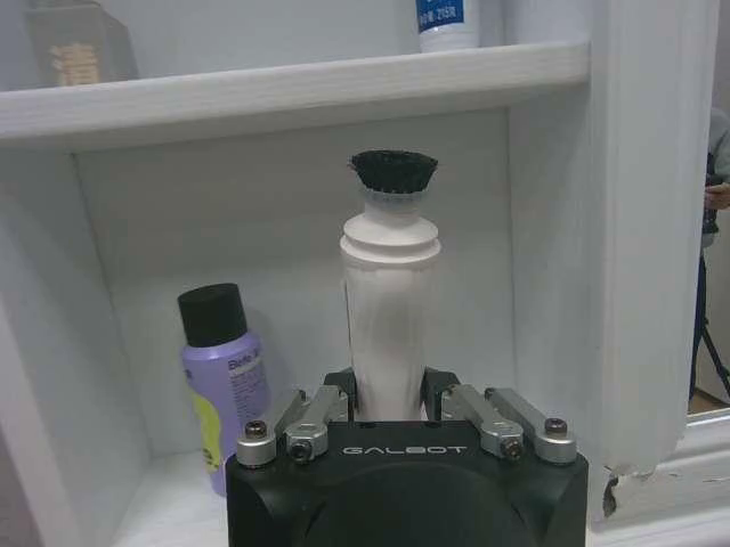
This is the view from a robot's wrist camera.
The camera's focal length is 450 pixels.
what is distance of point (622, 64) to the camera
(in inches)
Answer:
Approx. 7.1 inches.
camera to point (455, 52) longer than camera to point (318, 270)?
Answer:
No.
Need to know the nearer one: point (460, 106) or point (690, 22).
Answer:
Point (690, 22).
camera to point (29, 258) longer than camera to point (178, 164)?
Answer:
No.
